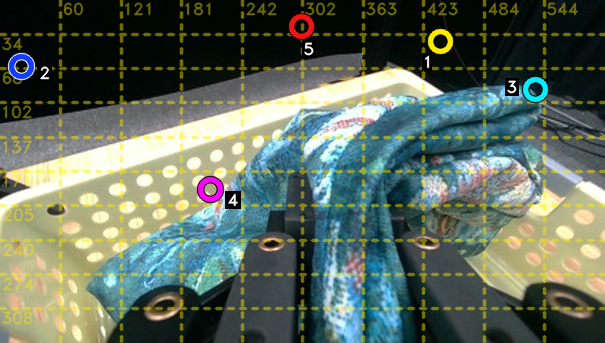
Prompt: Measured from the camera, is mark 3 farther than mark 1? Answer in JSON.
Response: {"estimate": true}

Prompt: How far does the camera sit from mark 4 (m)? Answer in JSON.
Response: {"estimate_m": 0.22}

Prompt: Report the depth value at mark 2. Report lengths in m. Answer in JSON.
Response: {"estimate_m": 1.04}

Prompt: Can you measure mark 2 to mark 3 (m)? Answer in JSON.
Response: {"estimate_m": 2.29}

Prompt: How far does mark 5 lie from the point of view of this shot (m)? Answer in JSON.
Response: {"estimate_m": 1.41}

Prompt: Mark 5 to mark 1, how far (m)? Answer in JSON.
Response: {"estimate_m": 0.61}

